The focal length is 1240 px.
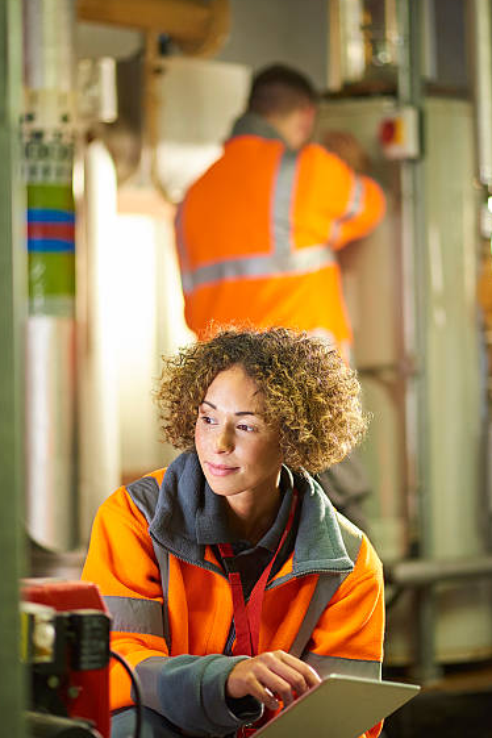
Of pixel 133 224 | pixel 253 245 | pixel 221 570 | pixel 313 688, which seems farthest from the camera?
pixel 133 224

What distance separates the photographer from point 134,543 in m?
2.31

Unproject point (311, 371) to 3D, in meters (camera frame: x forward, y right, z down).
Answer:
(2.41, 0.13, 0.01)

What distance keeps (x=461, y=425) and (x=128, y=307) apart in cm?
153

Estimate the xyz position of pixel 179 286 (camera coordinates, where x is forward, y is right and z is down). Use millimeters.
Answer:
(5473, -294, -367)

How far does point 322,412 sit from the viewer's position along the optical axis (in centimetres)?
241

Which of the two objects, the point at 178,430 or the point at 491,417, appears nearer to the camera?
the point at 178,430

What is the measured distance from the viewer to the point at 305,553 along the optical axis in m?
2.32

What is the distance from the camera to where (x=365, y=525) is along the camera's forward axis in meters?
4.06

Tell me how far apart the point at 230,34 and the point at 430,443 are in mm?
2306

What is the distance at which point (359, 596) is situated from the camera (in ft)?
7.73

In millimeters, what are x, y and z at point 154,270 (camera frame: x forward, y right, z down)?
(5406, -400, -431)

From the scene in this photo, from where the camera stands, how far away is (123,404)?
5.39 meters

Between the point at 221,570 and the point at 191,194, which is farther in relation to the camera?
the point at 191,194

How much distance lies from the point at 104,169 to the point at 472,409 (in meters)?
1.71

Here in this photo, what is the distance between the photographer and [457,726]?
455cm

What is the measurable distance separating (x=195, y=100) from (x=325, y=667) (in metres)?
3.27

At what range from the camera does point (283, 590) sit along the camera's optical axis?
2.36 metres

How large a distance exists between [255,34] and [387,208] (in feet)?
5.26

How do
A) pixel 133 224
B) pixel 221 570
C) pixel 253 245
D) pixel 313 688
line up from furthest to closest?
pixel 133 224, pixel 253 245, pixel 221 570, pixel 313 688

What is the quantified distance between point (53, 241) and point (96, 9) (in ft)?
4.07

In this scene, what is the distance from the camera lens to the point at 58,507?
406 centimetres

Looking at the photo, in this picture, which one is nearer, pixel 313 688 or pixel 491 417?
pixel 313 688
